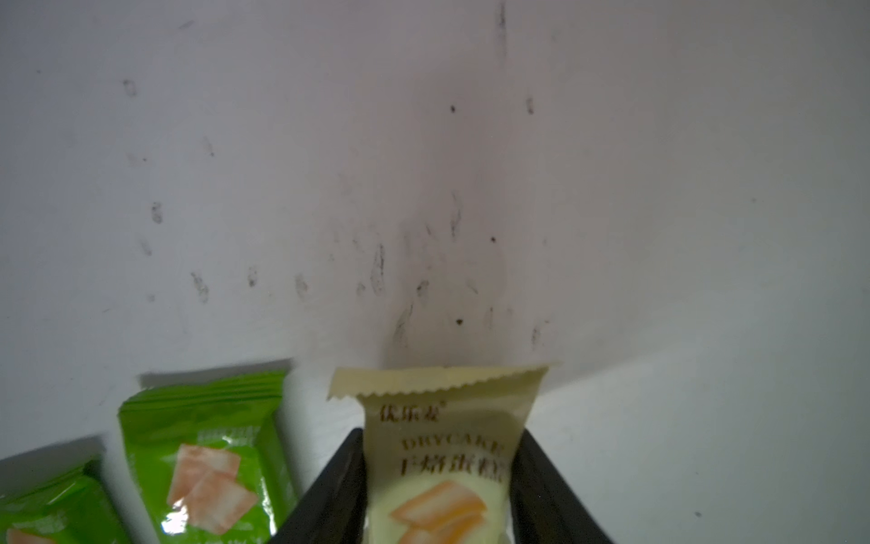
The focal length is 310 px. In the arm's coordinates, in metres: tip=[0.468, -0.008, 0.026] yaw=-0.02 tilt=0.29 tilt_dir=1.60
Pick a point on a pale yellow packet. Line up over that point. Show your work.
Pale yellow packet: at (445, 465)
Going straight down, the gripper lands at: (436, 443)
Offset right in the picture ≈ 0.003 m
Offset up in the picture ≈ 0.006 m, after correcting for the viewing angle (in raw pixels, the point is below the landing spot)
Picture right, in the arm's axes = (cos(yaw), sin(yaw)) = (cos(-0.02), sin(-0.02)) = (1.000, -0.020)
Picture up, in the arm's axes = (-sin(yaw), cos(yaw)) = (0.020, 1.000)
Move = offset right * picture right + offset up * picture up = 0.003 * (1.000, -0.020) + 0.006 * (0.020, 1.000) = (0.003, 0.006) m
Target = tip + move = (0.468, -0.008) + (0.003, 0.006) = (0.471, -0.002) m
Length of the move = sqrt(0.003^2 + 0.006^2) = 0.007 m
Already lined up (within 0.02 m)? 0.007 < 0.02, so yes
